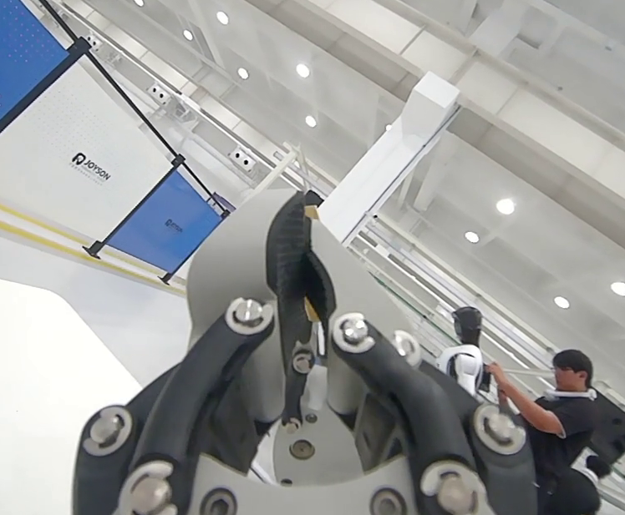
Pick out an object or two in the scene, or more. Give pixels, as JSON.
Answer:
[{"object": "key", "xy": [310, 309]}]

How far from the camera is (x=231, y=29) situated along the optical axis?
7967mm

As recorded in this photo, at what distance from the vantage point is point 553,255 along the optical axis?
24.021ft

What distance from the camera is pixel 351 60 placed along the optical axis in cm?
737.4

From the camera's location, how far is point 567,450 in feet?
7.480

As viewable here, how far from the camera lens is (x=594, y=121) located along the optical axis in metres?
5.827

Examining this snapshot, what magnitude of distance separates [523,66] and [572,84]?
0.795 metres

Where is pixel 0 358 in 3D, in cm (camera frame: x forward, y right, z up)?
(43.3, -34.0, -11.1)

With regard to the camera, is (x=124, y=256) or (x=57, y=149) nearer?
(x=57, y=149)

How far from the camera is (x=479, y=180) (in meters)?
7.462

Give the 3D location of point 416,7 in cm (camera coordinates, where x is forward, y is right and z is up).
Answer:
(641.8, 177.6, 426.7)

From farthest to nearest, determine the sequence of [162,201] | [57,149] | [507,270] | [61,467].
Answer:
[507,270] → [162,201] → [57,149] → [61,467]

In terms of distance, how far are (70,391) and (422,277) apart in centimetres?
850.3

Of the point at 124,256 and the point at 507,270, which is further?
the point at 507,270

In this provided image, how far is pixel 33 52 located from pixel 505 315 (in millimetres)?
8598

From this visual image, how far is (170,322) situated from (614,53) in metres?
6.306

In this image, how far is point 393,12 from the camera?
658.2 centimetres

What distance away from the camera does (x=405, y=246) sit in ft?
28.950
